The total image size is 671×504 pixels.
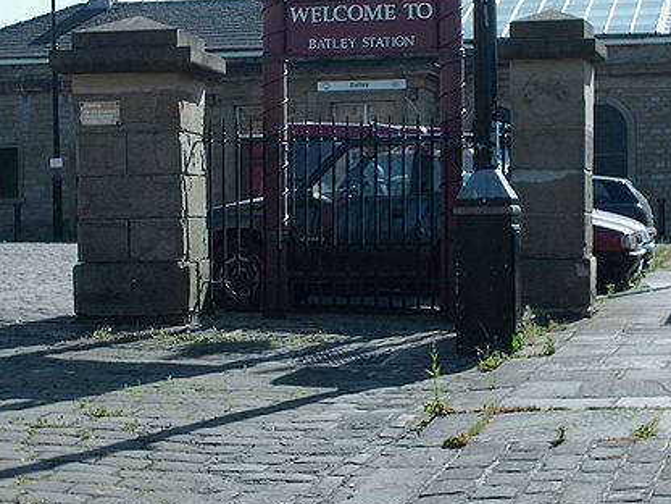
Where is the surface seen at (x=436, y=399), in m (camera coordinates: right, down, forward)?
(0.57, 0.84, 7.93)

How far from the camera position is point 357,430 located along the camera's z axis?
7546 millimetres

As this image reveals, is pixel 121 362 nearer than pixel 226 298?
Yes

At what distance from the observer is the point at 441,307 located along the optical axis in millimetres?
12195

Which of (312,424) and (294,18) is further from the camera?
(294,18)

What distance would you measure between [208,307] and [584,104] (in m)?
3.77

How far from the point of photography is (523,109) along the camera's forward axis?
39.6 ft

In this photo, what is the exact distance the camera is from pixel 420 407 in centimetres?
810

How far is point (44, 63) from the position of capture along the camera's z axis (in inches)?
1714

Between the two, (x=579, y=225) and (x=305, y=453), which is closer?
(x=305, y=453)

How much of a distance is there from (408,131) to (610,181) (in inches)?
278

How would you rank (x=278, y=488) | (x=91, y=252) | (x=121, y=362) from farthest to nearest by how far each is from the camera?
(x=91, y=252) → (x=121, y=362) → (x=278, y=488)

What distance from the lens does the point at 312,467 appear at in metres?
6.74

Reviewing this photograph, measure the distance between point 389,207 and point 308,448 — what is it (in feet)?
18.9

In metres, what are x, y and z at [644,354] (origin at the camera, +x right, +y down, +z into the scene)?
(2.09, 0.69, 9.43)

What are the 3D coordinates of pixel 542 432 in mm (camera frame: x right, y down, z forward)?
(1016, 880, 6842)

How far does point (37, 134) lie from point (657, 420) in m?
38.7

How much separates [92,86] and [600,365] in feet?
16.8

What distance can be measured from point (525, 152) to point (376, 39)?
1.70 meters

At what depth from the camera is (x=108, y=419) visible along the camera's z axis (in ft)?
25.9

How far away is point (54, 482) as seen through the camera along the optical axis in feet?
21.2

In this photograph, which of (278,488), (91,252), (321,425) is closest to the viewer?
(278,488)

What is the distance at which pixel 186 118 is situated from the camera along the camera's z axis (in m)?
11.9
